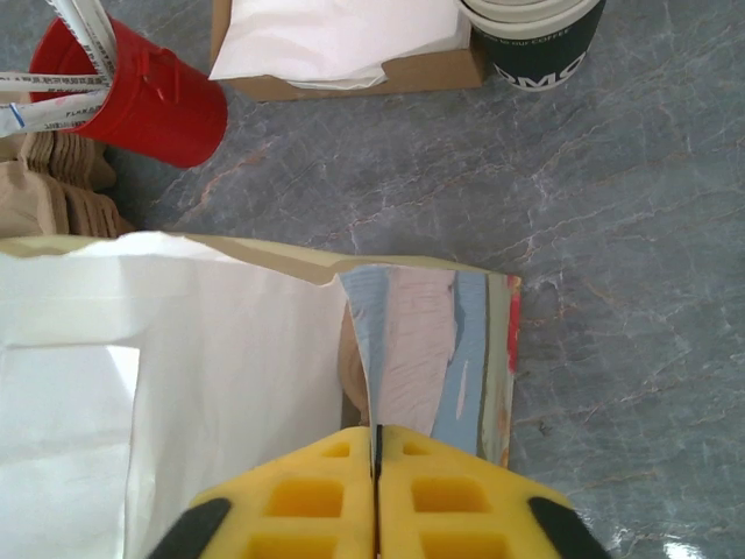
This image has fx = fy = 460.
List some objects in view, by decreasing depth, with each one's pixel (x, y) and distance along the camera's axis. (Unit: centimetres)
- red bucket: [157, 105], 35.1 cm
- white napkin: [340, 44], 32.9 cm
- cardboard box: [459, 69], 31.0 cm
- paper cup: [540, 55], 25.8 cm

